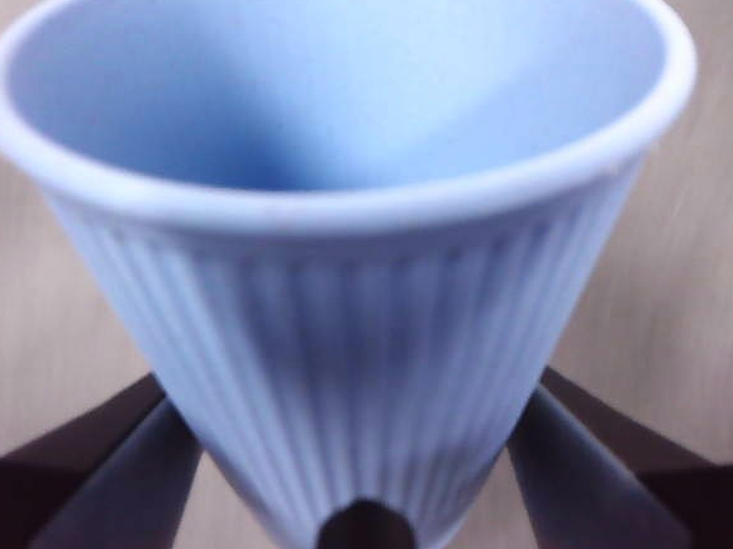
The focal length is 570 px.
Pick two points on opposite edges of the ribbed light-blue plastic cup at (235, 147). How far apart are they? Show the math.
Real span ≈ 7.8 cm
Edge pixels: (10, 29), (565, 321)
Span in pixels = √((565 − 10)² + (321 − 29)²) = 627 px
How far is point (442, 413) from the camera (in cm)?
7.1
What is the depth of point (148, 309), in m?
0.063
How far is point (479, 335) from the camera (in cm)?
6.2
